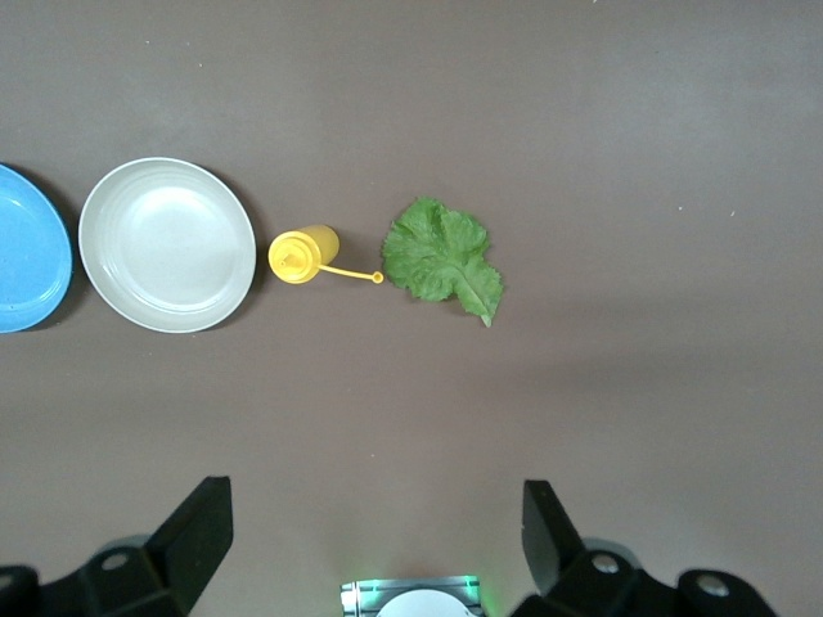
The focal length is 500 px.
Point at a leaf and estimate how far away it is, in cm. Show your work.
Pixel: (435, 244)
Edges: (388, 233), (500, 278)
Span in the image = sqrt((500 - 388)^2 + (278 - 233)^2) = 121 px
Physical span ≈ 14.2 cm
Depth = focal length * physical span / span in the image = 500 * 14.2 / 121 = 58.7 cm
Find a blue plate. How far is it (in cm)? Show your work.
Pixel: (35, 250)
Edges: (36, 188), (36, 324)
Span in the image = 324 - 188 = 136 px
Physical span ≈ 15.4 cm
Depth = focal length * physical span / span in the image = 500 * 15.4 / 136 = 56.6 cm
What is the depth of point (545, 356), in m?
0.626
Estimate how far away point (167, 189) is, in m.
0.563
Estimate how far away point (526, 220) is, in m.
0.585
